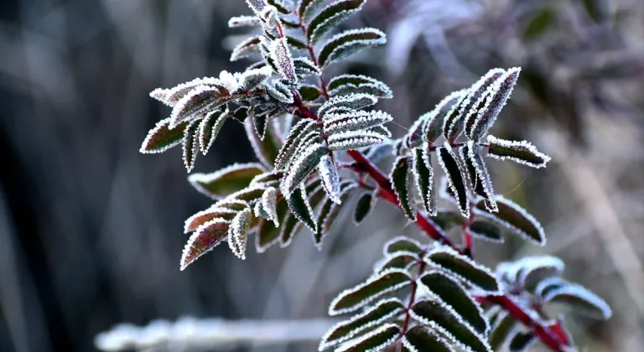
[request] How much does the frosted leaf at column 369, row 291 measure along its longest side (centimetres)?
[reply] The maximum extent of the frosted leaf at column 369, row 291 is roughly 1.8 centimeters.
